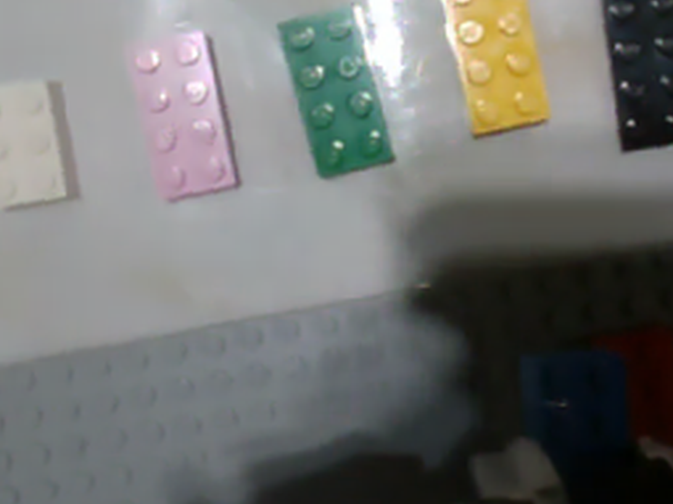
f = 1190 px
**What is the depth value of the surface at (650, 307) (m)? Digits only.**
0.242

**How far back from the lens is the surface at (98, 17) (m)? Digits only.**
0.244

**distance camera the surface at (666, 376)
Report lengths in m. Digits only.**
0.234

**How far into the scene is the surface at (370, 46), counting from the camera (m)? Digits only.**
0.241

**So how far away from us is the surface at (262, 1) in this picture (m)? Digits only.**
0.242

**How distant is the surface at (370, 46) from the surface at (262, 1) (m)? Digits only.**
0.024

**How far away does the surface at (238, 146) sit from the point where this was shot (m)? Digits only.**
0.245

